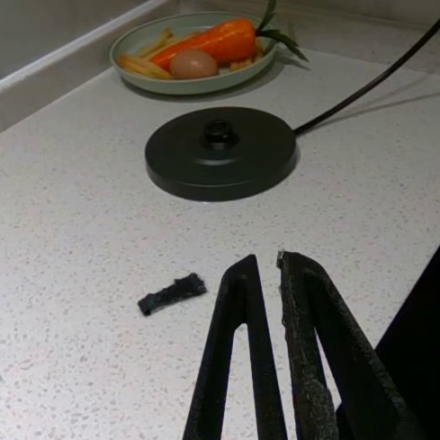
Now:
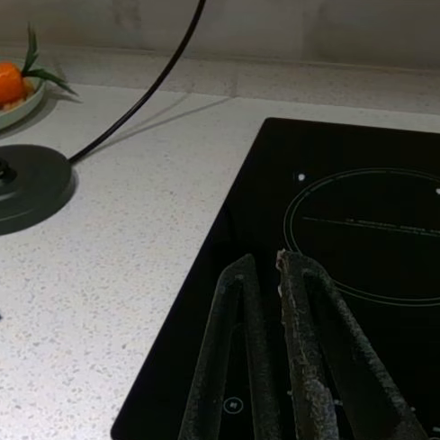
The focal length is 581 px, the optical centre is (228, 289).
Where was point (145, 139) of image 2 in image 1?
[376, 119]
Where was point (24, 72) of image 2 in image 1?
[258, 31]
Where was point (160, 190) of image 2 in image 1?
[389, 180]
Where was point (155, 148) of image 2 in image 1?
[386, 131]
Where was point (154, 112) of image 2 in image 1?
[388, 90]
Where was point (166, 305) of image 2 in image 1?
[384, 315]
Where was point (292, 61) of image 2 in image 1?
out of view
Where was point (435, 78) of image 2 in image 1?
out of view
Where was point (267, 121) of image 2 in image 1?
out of view
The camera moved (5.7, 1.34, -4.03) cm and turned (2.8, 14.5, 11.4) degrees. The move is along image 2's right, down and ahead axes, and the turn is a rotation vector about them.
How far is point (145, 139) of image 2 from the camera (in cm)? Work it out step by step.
In image 1: (376, 119)
Lens distortion: small
Without the rotation = (376, 119) rotated by (-2.8, -14.5, -11.4) degrees = (194, 143)
Disparity in x = 194 - 145 = 49 px
Pixels from centre = 194 - 228 = -34 px
Depth = (focal length * move right - pixels from centre * move ahead) / disparity = (581 * 5.7 - (-34) * (-4.03)) / 49 = (3311.7 - 137.02) / 49 = 3174.68 / 49 = 64.8 cm
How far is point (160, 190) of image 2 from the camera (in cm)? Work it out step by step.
In image 1: (389, 180)
Lens distortion: small
Without the rotation = (389, 180) rotated by (-2.8, -14.5, -11.4) degrees = (218, 198)
Disparity in x = 218 - 160 = 58 px
Pixels from centre = 218 - 228 = -10 px
Depth = (focal length * move right - pixels from centre * move ahead) / disparity = (581 * 5.7 - (-10) * (-4.03)) / 58 = (3311.7 - 40.3) / 58 = 3271.4 / 58 = 56.4 cm
